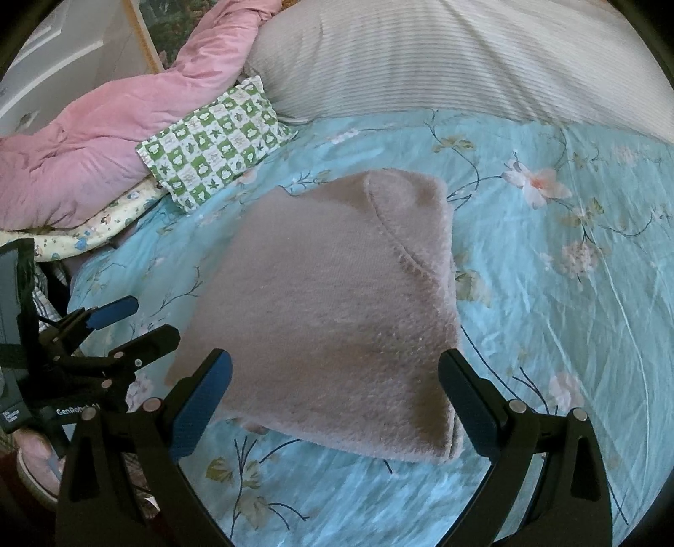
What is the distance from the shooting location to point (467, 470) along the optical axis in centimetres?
10.6

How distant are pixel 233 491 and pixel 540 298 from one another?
0.278 meters

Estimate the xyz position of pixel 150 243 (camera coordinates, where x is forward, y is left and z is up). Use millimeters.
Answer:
(430, 378, 78)

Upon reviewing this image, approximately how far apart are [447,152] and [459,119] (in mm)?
130

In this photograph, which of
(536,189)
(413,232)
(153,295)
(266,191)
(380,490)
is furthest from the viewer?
(266,191)

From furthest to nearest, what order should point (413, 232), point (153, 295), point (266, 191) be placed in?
point (266, 191) > point (153, 295) > point (413, 232)

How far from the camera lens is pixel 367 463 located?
0.126 metres

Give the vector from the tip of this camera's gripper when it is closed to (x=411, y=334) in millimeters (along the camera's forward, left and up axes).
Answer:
(5, -40, 8)

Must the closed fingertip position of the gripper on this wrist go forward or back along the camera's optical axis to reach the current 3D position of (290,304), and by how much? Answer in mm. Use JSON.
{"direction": "forward", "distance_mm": 45}

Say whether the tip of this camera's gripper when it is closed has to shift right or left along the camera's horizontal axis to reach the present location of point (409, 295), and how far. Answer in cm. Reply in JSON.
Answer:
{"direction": "right", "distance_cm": 4.3}

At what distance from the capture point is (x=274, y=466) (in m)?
0.138

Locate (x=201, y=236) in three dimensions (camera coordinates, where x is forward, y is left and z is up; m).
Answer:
(0.385, 0.219, 0.074)

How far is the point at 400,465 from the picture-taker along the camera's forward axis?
0.120m

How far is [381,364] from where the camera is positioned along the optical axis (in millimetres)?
132

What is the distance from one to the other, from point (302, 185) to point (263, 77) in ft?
1.207

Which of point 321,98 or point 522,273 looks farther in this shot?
point 321,98

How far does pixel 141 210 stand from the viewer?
443 mm

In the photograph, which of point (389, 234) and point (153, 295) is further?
point (153, 295)

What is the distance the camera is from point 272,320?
16.9cm

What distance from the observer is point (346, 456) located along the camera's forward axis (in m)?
0.133

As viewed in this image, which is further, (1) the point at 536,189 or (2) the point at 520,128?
(2) the point at 520,128

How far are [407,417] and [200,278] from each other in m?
0.296

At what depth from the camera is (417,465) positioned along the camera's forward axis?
11.7 centimetres

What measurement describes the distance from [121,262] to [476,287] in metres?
0.586

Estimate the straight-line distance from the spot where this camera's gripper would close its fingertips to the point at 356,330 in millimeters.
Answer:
23

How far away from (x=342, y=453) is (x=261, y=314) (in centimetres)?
10.8

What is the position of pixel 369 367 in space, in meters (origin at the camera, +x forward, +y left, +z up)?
(0.133, -0.018, -0.046)
